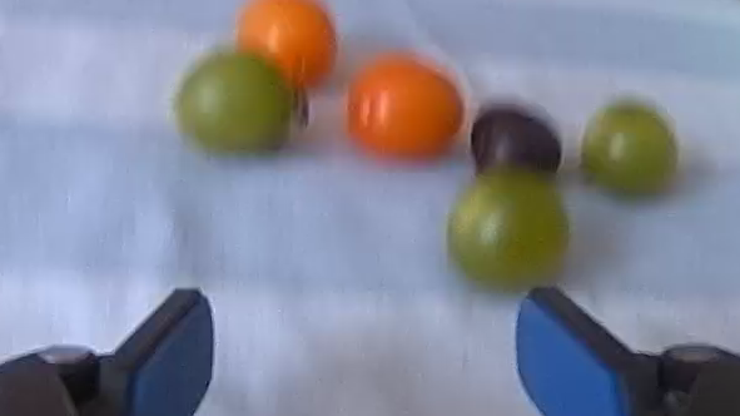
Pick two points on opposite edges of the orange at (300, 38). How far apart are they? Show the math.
Physical span ≈ 3.2 cm
Opposite edges: (249, 1), (333, 62)
Span in the image = √((333 - 249)² + (62 - 1)²) = 104 px
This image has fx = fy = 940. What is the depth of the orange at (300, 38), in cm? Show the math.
Depth = focal length · physical span / span in the image = 940 · 3.2 / 104 = 28.9 cm
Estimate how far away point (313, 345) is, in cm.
19.4
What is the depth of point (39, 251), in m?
0.203
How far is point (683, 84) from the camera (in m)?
0.339
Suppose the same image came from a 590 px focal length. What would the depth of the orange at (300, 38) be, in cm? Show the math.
Depth = focal length · physical span / span in the image = 590 · 3.2 / 104 = 18.2 cm
